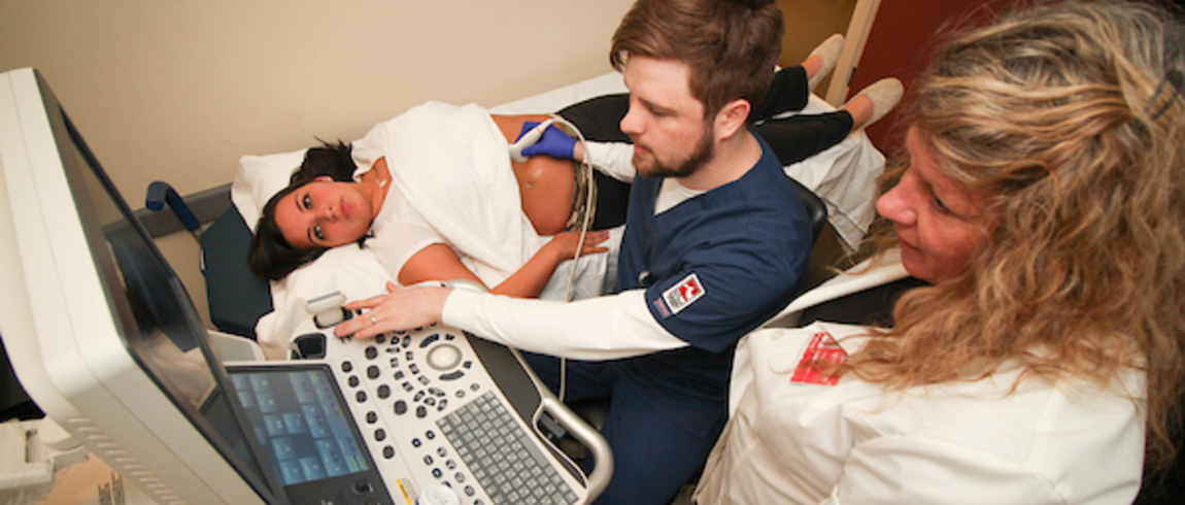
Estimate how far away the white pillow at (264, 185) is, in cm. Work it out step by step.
Edge pixels: (308, 147), (249, 229)
True span ≈ 30.1 cm
Span in the image = √((308 - 249)² + (229 - 147)²) = 101 px
Focal length ≈ 550 px
Distance = focal length × true span / span in the image = 550 × 30.1 / 101 = 163.9 cm
